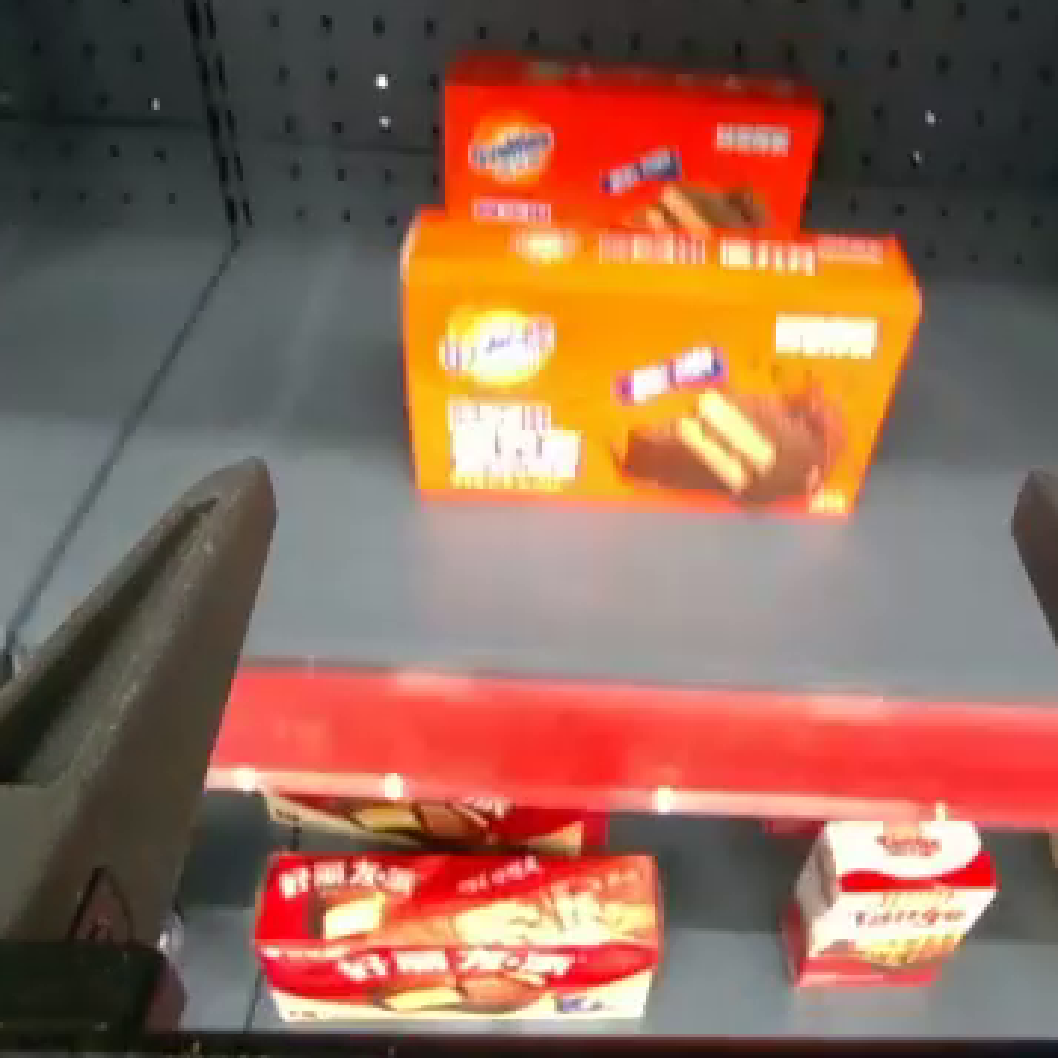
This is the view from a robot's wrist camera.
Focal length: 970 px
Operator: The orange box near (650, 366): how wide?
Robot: 104 mm
